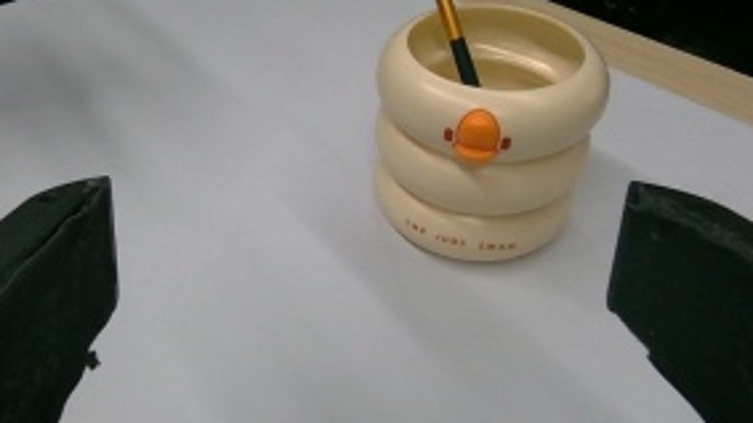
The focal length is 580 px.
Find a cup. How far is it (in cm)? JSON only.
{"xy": [482, 144], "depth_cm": 23.1}
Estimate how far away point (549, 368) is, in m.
0.25
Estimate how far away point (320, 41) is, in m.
0.47
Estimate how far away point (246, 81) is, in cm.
43.1
